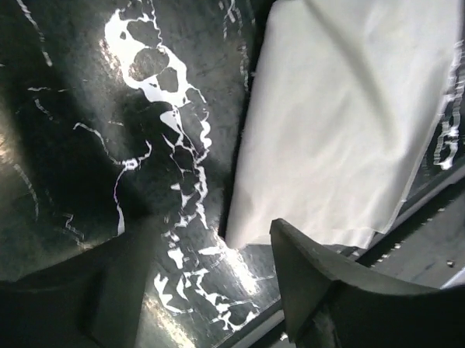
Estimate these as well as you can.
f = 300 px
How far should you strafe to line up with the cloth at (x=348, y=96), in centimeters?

right by 8 centimeters

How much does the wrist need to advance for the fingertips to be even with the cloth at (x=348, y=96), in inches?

3 inches

